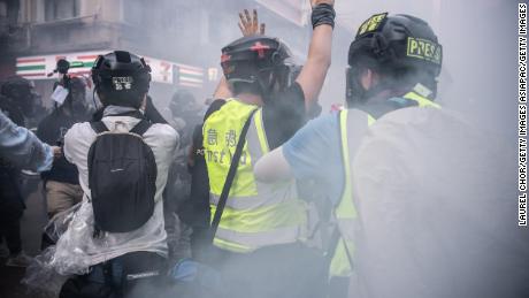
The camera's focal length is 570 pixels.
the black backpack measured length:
0.40 metres
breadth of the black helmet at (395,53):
0.23 metres
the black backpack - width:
0.27 metres
